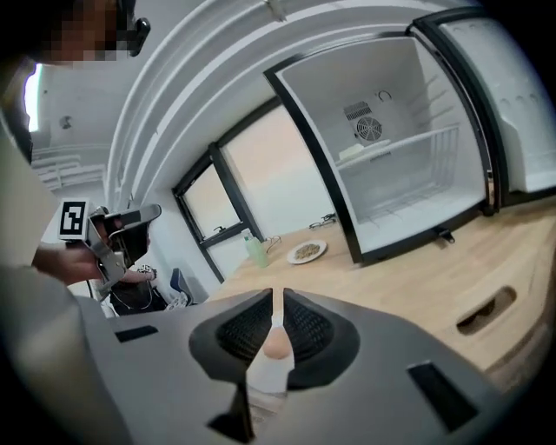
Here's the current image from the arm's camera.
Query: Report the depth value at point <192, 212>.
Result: about 60.7 inches
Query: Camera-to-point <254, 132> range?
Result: about 40.4 inches
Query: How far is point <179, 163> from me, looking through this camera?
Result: about 45.3 inches
